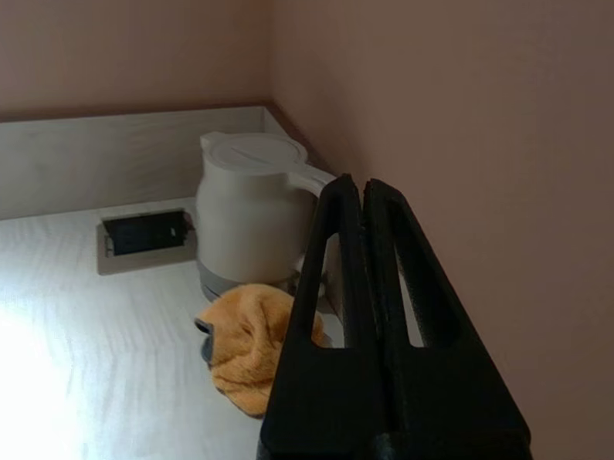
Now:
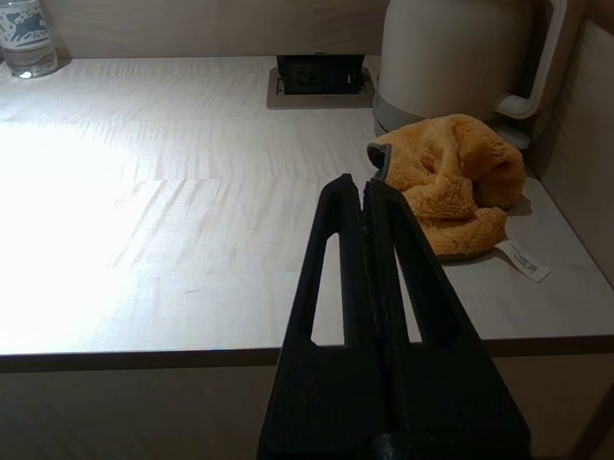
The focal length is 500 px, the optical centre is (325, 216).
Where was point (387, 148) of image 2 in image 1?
[210, 327]
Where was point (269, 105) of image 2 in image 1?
[101, 270]
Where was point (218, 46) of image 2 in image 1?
[39, 206]
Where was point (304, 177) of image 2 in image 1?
[142, 350]
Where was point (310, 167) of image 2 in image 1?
[146, 336]
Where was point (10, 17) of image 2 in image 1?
out of view
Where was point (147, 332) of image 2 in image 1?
out of view
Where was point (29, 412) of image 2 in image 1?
out of view
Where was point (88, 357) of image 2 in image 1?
out of view
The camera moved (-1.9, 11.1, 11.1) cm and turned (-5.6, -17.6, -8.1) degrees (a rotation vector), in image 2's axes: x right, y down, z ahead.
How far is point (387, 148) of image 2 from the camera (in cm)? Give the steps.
Match in image 1: (210, 327)
Lens distortion: small
With the camera's turn undone = (210, 327) rotated by (5.6, 17.6, 8.1) degrees = (355, 268)
Disparity in y = 268 − 148 = 120 px
Pixels from centre = 268 − 216 = 52 px
Depth = (focal length × move down − pixels from centre × move ahead) / disparity = (500 × 11.1 − 52 × 11.1) / 120 = (5550 − 577.2) / 120 = 4972.8 / 120 = 41.4 cm
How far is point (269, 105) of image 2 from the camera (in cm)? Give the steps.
Match in image 1: (101, 270)
Lens distortion: small
With the camera's turn undone = (101, 270) rotated by (5.6, 17.6, 8.1) degrees = (266, 199)
Disparity in y = 199 − 105 = 94 px
Pixels from centre = 199 − 216 = -17 px
Depth = (focal length × move down − pixels from centre × move ahead) / disparity = (500 × 11.1 − (-17) × 11.1) / 94 = (5550 − (-188.7)) / 94 = 5738.7 / 94 = 61.0 cm
